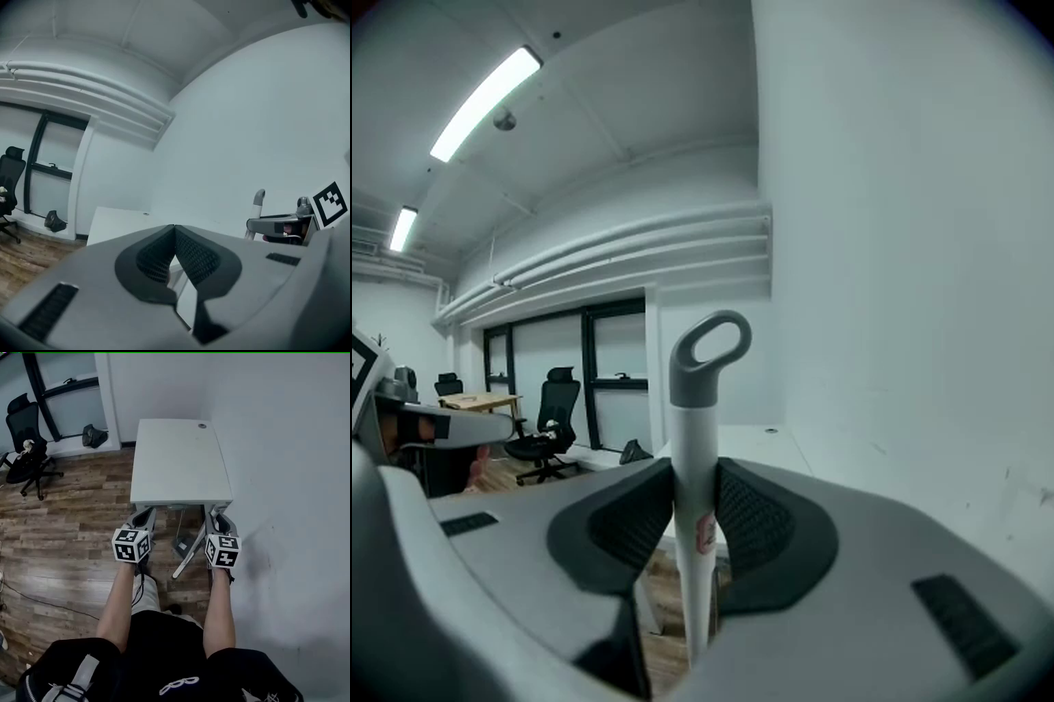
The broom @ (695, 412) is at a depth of 0.09 metres.
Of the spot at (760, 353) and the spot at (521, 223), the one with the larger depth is the spot at (521, 223).
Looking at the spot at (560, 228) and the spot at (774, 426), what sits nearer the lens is the spot at (774, 426).
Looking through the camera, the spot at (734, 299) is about 1.65 metres away.
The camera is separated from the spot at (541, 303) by 2.03 metres.
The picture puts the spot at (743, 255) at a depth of 1.64 metres.
